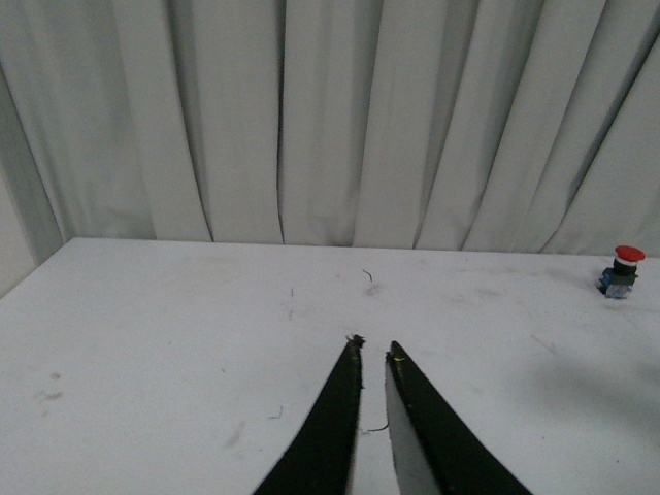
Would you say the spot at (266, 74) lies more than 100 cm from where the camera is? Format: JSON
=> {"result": false}
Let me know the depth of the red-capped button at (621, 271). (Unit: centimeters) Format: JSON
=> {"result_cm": 60.2}
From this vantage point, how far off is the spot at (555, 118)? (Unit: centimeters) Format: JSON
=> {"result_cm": 55.4}
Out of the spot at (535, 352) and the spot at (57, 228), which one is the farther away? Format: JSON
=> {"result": "spot at (57, 228)"}
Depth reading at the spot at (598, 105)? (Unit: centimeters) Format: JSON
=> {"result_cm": 55.7}
